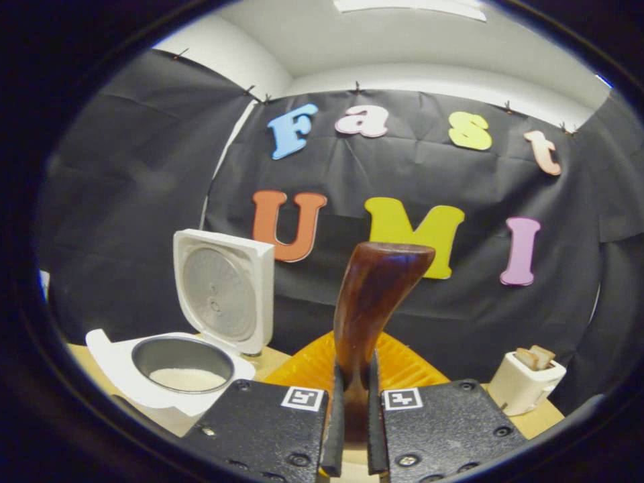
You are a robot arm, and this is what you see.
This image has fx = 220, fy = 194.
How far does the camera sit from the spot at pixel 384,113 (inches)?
32
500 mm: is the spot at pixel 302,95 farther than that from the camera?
Yes
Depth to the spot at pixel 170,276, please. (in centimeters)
79
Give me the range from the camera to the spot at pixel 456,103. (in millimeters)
707
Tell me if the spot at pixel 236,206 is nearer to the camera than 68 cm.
No
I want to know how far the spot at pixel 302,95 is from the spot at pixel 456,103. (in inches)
33
